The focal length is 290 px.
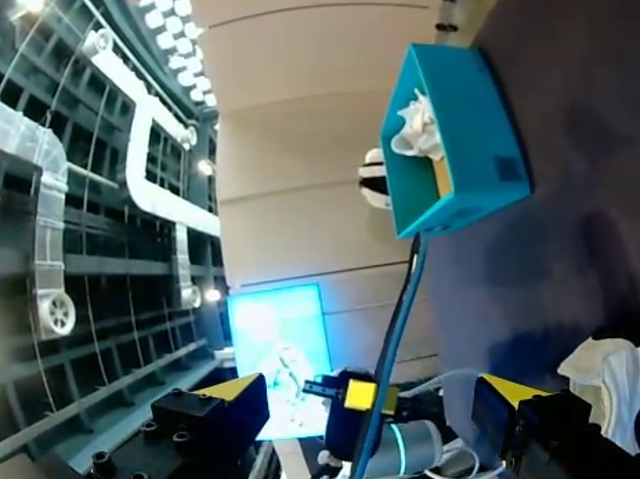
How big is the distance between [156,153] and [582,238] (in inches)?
228.94

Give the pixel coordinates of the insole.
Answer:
(624,384)

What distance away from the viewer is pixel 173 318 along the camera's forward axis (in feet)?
17.721

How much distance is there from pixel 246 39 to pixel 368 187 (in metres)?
1.403

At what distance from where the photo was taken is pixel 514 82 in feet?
1.109

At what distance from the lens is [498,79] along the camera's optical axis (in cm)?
37.8

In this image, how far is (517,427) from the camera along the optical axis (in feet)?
0.184

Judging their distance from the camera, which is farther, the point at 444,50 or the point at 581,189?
the point at 444,50

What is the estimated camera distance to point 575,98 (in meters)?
0.223

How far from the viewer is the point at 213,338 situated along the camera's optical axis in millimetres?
5915

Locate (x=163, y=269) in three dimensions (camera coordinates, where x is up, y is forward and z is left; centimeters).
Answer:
(-49.4, 510.2, 308.7)

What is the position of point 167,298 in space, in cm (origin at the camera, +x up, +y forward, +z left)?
(-108.8, 526.5, 313.9)

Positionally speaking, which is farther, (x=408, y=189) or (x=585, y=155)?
(x=408, y=189)

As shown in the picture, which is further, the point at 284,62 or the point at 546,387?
the point at 284,62

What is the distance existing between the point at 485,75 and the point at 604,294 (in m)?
0.406

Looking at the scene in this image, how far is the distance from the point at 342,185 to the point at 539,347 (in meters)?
1.873

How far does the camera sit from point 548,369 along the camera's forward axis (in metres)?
0.323

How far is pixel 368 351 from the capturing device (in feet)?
6.513
